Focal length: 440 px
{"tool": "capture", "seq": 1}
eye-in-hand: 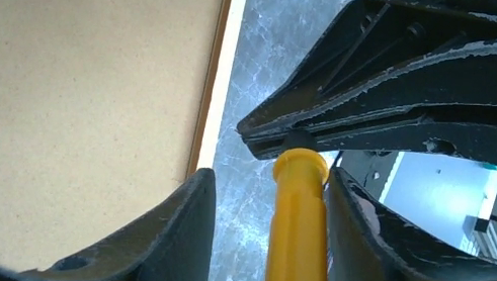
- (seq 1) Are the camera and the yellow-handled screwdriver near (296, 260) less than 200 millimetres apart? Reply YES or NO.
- YES
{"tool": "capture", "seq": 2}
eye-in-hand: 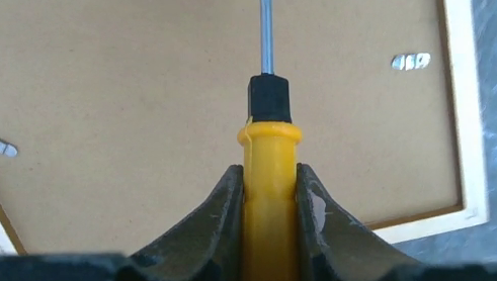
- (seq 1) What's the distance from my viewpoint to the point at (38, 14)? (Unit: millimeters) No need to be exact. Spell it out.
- two hundred fifty-eight millimetres
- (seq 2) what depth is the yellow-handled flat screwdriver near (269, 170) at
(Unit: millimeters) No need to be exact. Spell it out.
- one hundred twenty millimetres
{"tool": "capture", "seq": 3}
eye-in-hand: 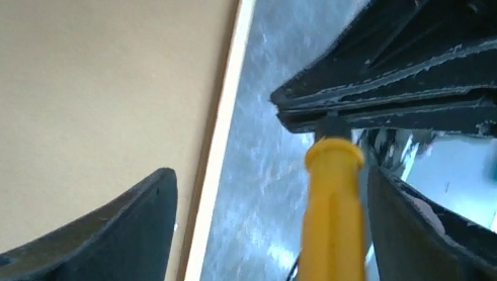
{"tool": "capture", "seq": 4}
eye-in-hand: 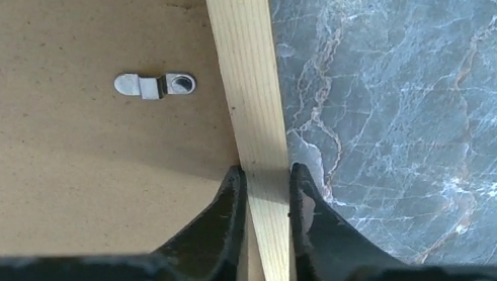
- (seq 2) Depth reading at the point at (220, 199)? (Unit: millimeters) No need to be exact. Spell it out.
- one hundred ten millimetres
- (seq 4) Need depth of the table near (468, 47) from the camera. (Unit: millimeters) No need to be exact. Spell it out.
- one hundred thirty-three millimetres
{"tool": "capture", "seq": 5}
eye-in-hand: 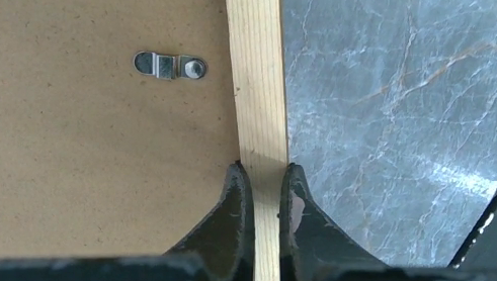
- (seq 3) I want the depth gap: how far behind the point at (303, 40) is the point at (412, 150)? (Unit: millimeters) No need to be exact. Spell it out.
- one hundred seventy-seven millimetres
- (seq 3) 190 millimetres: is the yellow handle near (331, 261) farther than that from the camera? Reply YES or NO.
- NO
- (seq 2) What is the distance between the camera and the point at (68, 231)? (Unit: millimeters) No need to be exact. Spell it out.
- three hundred seventeen millimetres
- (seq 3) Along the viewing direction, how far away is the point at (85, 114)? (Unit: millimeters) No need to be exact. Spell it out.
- three hundred millimetres
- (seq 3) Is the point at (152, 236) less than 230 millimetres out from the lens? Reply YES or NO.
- YES
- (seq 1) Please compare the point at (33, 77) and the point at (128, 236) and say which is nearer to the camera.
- the point at (128, 236)
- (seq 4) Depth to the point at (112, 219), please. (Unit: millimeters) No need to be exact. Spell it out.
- one hundred seventy-six millimetres
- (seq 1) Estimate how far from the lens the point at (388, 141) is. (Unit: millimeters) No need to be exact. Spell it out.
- one hundred sixty millimetres
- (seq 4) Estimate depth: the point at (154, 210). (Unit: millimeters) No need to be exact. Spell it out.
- one hundred seventy-three millimetres
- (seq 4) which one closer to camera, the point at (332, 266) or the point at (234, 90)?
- the point at (332, 266)
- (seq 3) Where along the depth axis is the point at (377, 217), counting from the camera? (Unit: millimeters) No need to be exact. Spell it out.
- one hundred twenty-nine millimetres
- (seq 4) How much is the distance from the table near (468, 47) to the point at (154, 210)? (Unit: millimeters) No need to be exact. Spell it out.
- one hundred twenty-six millimetres
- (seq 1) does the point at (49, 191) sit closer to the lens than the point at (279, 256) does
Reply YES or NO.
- NO
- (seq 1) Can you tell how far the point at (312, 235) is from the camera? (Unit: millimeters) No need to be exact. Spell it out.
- one hundred twenty-two millimetres
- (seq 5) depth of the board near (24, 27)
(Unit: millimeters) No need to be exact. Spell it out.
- one hundred forty-five millimetres
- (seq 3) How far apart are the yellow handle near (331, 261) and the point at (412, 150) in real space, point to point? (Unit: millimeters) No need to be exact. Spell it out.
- five hundred fifty-five millimetres
